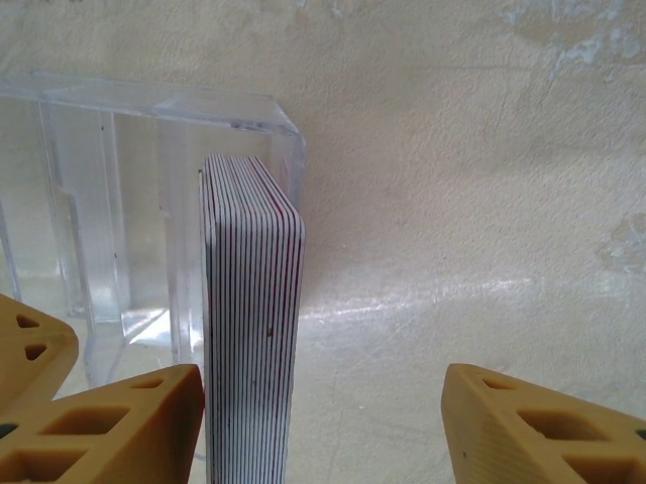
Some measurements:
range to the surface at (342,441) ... 18.9 cm
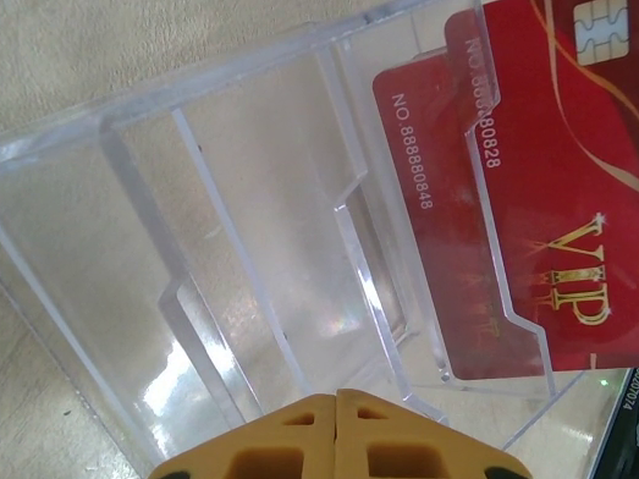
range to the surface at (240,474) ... 7.0 cm
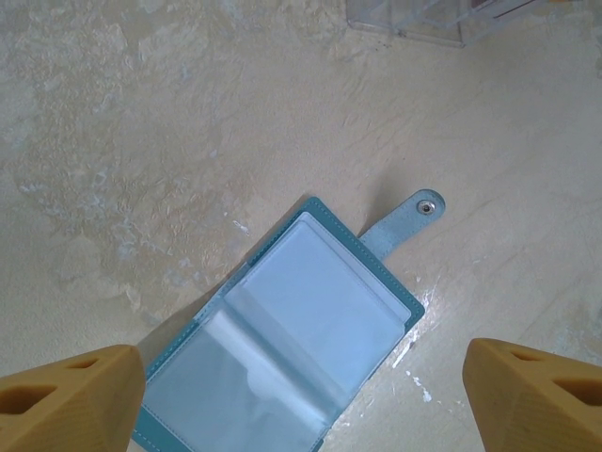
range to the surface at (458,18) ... 27.0 cm
